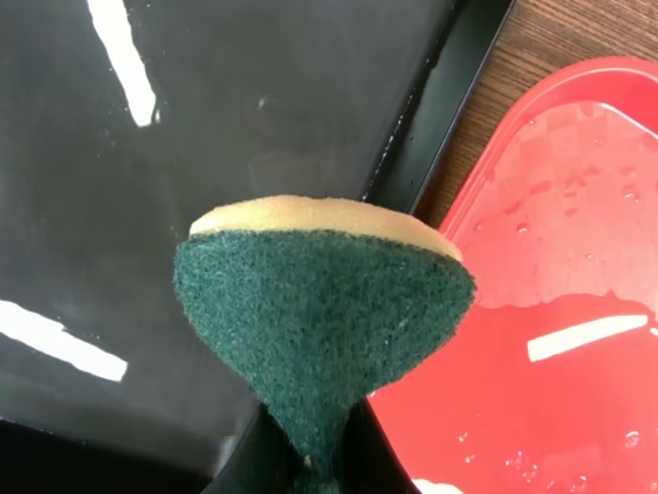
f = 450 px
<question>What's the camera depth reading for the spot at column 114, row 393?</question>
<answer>7.5 inches</answer>
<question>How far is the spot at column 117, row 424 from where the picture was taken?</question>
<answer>7.7 inches</answer>
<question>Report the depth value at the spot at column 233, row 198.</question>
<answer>6.9 inches</answer>
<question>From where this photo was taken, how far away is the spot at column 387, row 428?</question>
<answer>8.3 inches</answer>
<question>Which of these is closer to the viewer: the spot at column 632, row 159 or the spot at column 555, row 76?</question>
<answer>the spot at column 555, row 76</answer>
